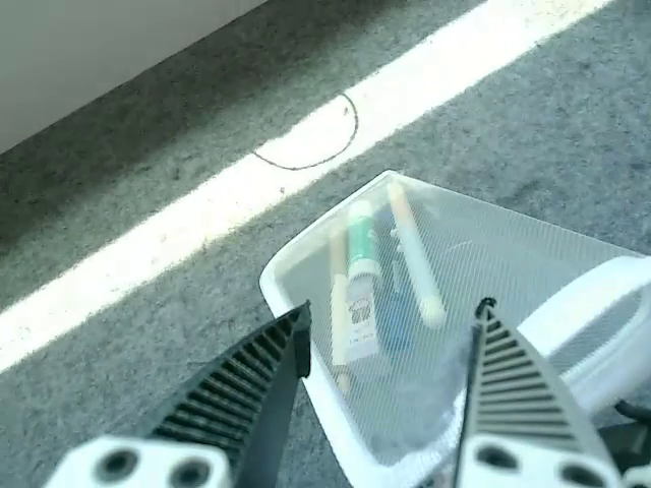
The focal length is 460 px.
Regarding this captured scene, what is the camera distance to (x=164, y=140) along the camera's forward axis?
1.304 feet

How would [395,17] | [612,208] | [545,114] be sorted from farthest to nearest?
[395,17] > [545,114] > [612,208]

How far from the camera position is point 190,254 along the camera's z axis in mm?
339

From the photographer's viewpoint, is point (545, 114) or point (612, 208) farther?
point (545, 114)

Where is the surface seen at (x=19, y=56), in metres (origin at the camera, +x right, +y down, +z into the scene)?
(-0.249, -0.153, 0.374)

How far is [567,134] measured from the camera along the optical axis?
337mm

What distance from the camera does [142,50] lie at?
1.415ft

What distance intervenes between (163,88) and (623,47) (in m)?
0.39

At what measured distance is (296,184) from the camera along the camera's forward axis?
35.5 centimetres

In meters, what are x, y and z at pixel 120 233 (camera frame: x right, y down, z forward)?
(-0.158, -0.008, 0.358)

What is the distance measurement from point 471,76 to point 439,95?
1.24 inches

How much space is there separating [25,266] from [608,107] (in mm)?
458

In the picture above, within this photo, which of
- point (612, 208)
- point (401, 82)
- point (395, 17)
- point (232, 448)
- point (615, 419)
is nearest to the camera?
point (232, 448)

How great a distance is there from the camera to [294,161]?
0.37 metres

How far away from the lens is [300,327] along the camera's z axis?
12.1 centimetres

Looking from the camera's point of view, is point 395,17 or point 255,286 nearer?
point 255,286

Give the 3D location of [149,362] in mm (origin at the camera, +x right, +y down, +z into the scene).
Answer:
(-116, 78, 305)

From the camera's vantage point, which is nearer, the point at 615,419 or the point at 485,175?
the point at 615,419

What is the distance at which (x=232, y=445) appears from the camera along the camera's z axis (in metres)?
0.08

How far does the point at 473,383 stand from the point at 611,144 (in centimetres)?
30.9

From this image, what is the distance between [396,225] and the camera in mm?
321

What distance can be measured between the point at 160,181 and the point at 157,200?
0.02 meters

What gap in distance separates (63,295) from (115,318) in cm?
5.0
